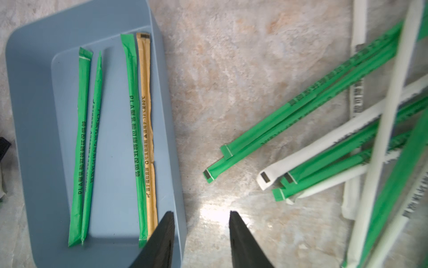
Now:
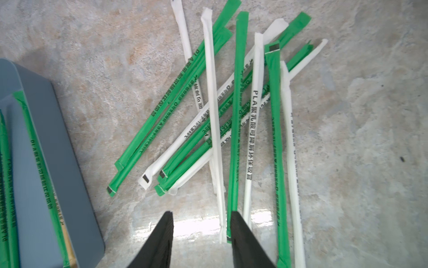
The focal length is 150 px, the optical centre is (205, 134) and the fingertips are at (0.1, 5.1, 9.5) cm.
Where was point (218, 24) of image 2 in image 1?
out of view
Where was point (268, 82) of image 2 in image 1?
out of view
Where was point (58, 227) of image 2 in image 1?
[142, 198]
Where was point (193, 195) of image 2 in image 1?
[311, 210]
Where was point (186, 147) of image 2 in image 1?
[330, 155]
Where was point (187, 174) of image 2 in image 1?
[321, 186]
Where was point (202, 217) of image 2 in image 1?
[315, 239]
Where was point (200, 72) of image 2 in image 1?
[377, 65]
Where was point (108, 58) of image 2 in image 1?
[241, 19]
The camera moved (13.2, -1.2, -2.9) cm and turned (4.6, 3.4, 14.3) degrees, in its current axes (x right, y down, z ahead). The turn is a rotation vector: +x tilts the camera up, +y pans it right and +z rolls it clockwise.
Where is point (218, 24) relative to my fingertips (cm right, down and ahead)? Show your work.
Same point in image 1: out of view, so can't triangulate
Depth ≈ 17.0 cm
Right of the camera ≈ 1.5 cm
Down from the camera ≈ -11.5 cm
Offset = (right, down, depth) - fingertips = (1.5, -11.5, 17.0) - (0.1, 5.1, 9.5) = (1.4, -16.6, 7.5) cm
Between the fingers? no
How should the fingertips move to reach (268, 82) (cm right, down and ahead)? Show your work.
Same point in image 1: out of view, so can't triangulate
Depth ≈ 16.6 cm
Right of the camera ≈ 7.1 cm
Down from the camera ≈ -5.3 cm
Offset = (right, down, depth) - fingertips = (7.1, -5.3, 16.6) - (0.1, 5.1, 9.5) = (7.0, -10.4, 7.1) cm
Between the fingers? no
